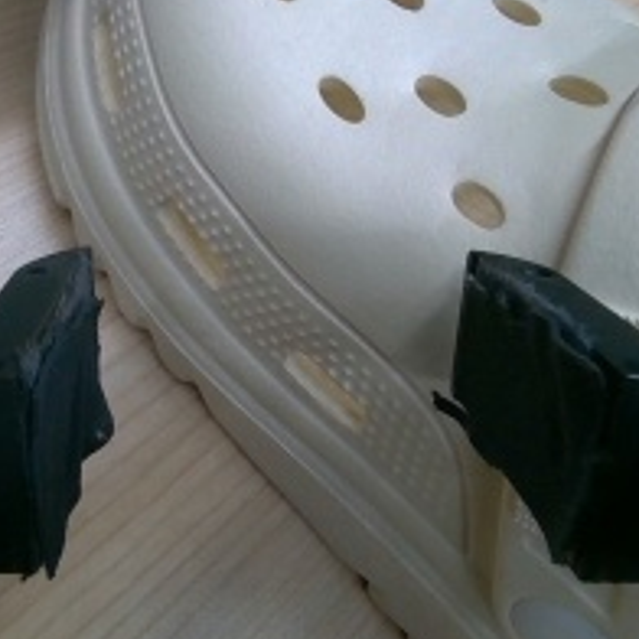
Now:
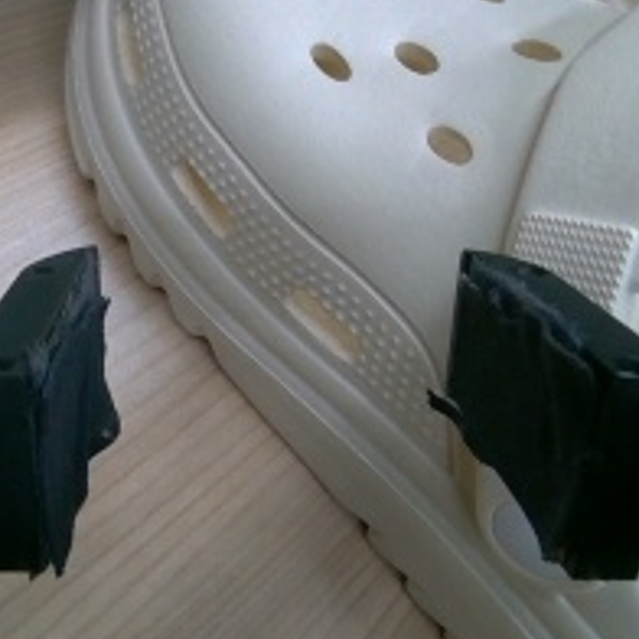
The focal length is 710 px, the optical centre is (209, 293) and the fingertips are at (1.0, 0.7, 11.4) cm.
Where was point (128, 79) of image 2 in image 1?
[107, 105]
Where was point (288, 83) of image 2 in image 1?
[292, 123]
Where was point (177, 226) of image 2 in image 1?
[163, 269]
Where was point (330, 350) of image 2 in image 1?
[335, 416]
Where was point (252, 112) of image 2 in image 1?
[250, 157]
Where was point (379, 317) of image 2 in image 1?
[390, 390]
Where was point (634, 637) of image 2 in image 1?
out of view
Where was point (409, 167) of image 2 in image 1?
[430, 229]
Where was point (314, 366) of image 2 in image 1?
[315, 429]
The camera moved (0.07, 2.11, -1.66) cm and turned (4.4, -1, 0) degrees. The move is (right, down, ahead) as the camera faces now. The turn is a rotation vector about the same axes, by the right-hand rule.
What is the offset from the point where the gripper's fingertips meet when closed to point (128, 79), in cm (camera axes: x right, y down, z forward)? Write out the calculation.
Same point in image 1: (107, 105)
Lens distortion: small
Without the rotation = (107, 105) rotated by (-4.4, 1, 0) degrees = (121, 163)
Shift in y = 163 - 79 = 84 px
Pixels from centre = 163 - 293 = -130 px
Depth = (focal length · move down - pixels from centre · move ahead) / shift = (710 · 2.11 - (-130) · (-1.66)) / 84 = (1498.1 - 215.8) / 84 = 1282.3 / 84 = 15.3 cm
Right of the camera = (x - centre x) · depth / focal length = (128 - 209) · 15.3 / 710 = -1.7 cm
Down from the camera = (y - centre y) · depth / focal length = (79 - 293) · 15.3 / 710 = -4.6 cm
From the fingertips = (right, down, depth) - fingertips = (-1.7, -4.6, 15.3) - (1.0, 0.7, 11.4) = (-2.7, -5.3, 3.9) cm
If I closed now, would that point be between the fingertips? no
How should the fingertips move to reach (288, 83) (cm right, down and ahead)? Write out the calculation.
Same point in image 1: (292, 123)
Lens distortion: small
Without the rotation = (292, 123) rotated by (-4.4, 1, 0) degrees = (303, 179)
Shift in y = 179 - 83 = 96 px
Pixels from centre = 179 - 293 = -114 px
Depth = (focal length · move down - pixels from centre · move ahead) / shift = (710 · 2.11 - (-114) · (-1.66)) / 96 = (1498.1 - 189.24) / 96 = 1308.86 / 96 = 13.6 cm
Right of the camera = (x - centre x) · depth / focal length = (288 - 209) · 13.6 / 710 = 1.5 cm
Down from the camera = (y - centre y) · depth / focal length = (83 - 293) · 13.6 / 710 = -4.0 cm
From the fingertips = (right, down, depth) - fingertips = (1.5, -4.0, 13.6) - (1.0, 0.7, 11.4) = (0.5, -4.7, 2.2) cm
If I closed now, would that point be between the fingertips? no
